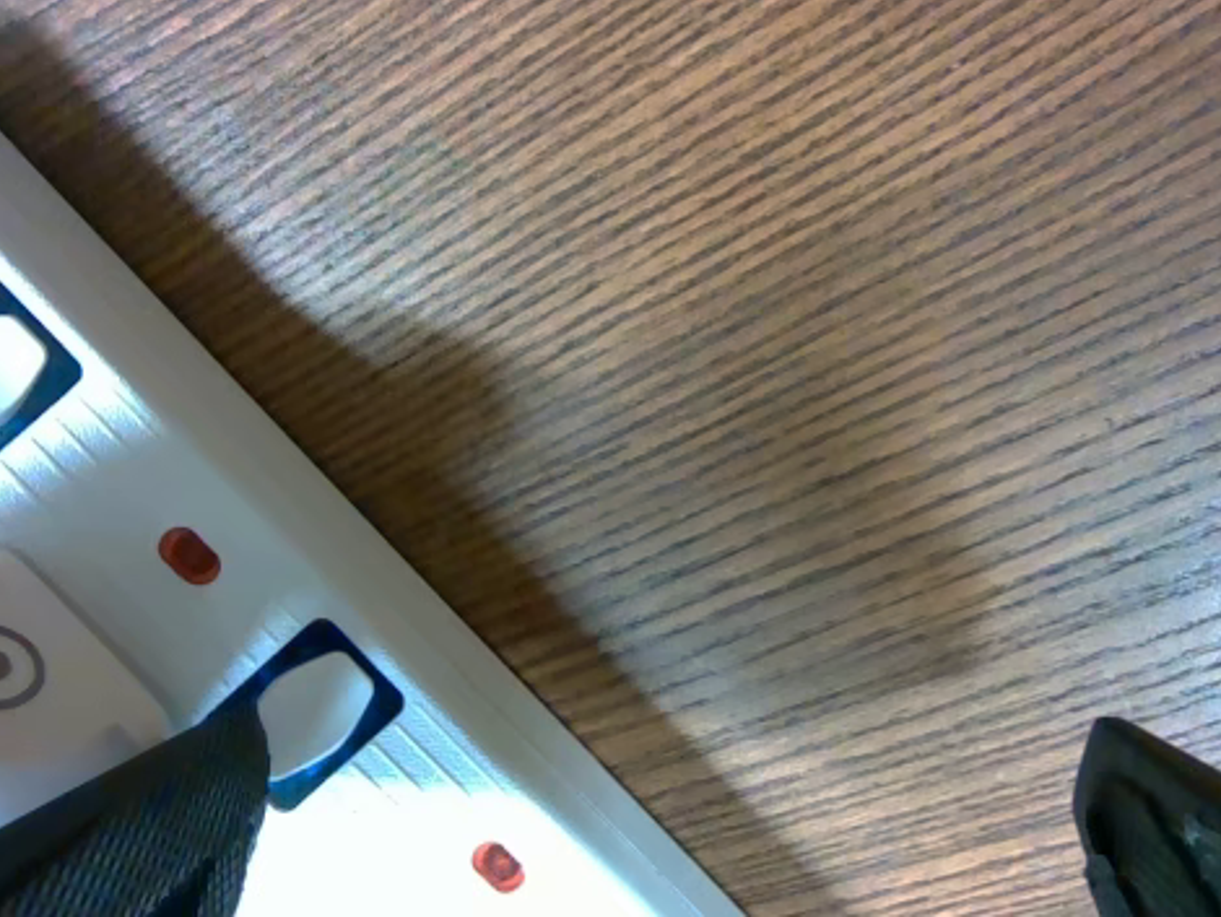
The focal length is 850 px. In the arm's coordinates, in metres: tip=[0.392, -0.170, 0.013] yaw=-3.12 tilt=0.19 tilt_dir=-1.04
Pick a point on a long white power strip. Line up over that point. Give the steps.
Long white power strip: at (151, 453)
Where the gripper would land: (688, 659)
Error right in the picture ≈ -0.064 m
Error up in the picture ≈ 0.030 m
Picture right, in the arm's axes = (cos(yaw), sin(yaw)) = (cos(-3.12), sin(-3.12)) = (-1.000, -0.022)
Picture up, in the arm's axes = (-sin(yaw), cos(yaw)) = (0.022, -1.000)
Move = error right × picture right + error up × picture up = -0.064 × (-1.000, -0.022) + 0.030 × (0.022, -1.000) = (0.065, -0.029) m
New position = tip + move = (0.392, -0.170) + (0.065, -0.029) = (0.457, -0.199) m
Length of the move = √(0.065² + (-0.029)²) = 0.071 m
Already lined up (within 0.02 m)? 0.071 ≥ 0.02, so no
